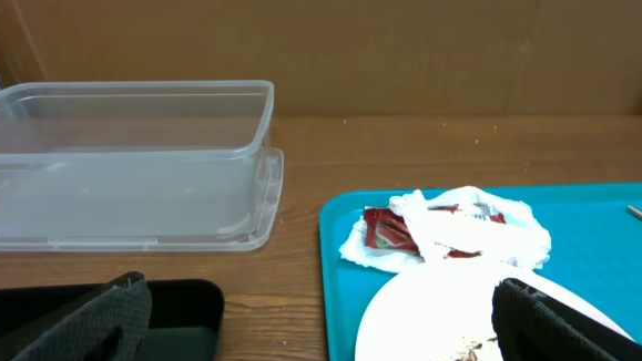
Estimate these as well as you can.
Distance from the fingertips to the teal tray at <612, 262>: 0.351 m.
